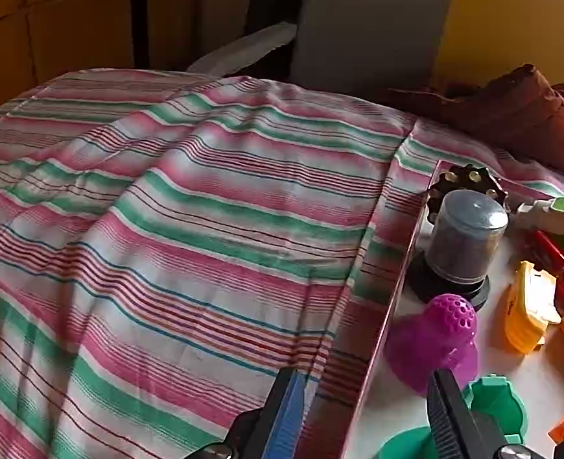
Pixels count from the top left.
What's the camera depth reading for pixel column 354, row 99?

0.51m

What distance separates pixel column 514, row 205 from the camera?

0.31m

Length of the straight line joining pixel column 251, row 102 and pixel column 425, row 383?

0.41m

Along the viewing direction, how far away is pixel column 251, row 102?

0.50m

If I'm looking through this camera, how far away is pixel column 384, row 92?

0.55m

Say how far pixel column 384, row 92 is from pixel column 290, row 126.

0.19m

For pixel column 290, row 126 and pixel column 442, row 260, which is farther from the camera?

Pixel column 290, row 126

